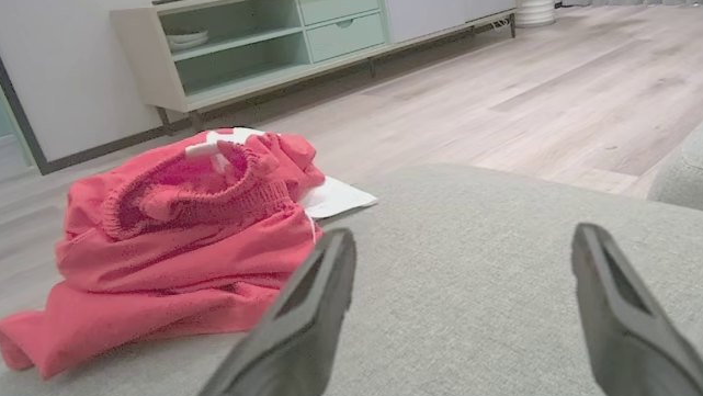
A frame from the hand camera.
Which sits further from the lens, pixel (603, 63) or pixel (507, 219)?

Pixel (603, 63)

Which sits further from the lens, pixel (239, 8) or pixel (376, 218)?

Pixel (239, 8)

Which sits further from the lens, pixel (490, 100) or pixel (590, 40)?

Pixel (590, 40)

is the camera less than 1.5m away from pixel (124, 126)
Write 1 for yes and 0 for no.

0

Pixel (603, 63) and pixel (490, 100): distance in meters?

0.62m

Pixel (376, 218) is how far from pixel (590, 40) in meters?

2.64m

